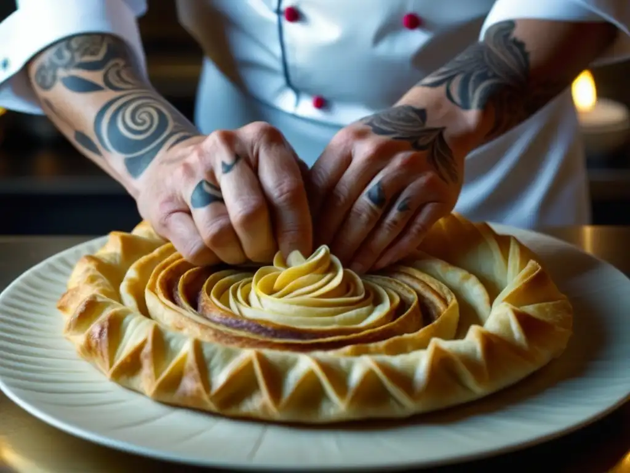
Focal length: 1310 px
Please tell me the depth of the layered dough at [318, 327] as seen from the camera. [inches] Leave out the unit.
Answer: 29.6
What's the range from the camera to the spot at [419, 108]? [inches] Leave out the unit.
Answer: 35.1
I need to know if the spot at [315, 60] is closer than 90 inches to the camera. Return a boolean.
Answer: true
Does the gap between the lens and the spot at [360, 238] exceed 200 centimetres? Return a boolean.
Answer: false
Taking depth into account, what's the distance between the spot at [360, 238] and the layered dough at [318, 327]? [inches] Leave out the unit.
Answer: 3.4
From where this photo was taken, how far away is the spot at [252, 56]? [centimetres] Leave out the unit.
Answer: 110.5
